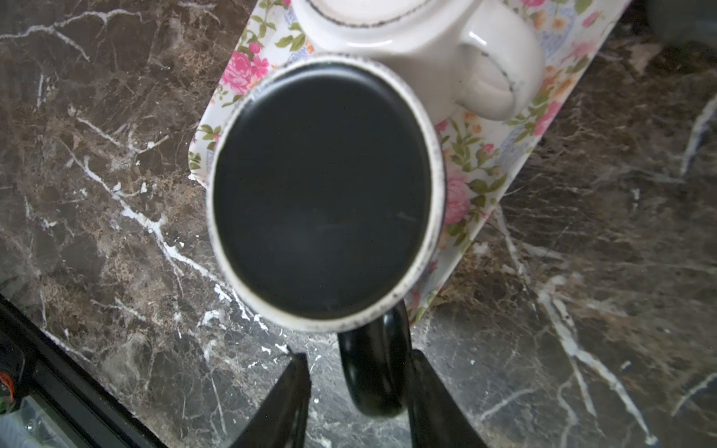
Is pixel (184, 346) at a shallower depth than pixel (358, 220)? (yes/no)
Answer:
no
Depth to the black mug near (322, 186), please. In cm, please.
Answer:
7.6 centimetres
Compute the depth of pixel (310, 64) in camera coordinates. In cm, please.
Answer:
7.7 centimetres
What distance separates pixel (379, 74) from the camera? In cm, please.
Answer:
7.1 centimetres
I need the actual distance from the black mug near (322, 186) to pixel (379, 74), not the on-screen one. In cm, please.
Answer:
3.4 centimetres
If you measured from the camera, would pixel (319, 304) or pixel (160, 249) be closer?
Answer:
pixel (319, 304)
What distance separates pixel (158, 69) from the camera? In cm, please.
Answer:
24.2 centimetres
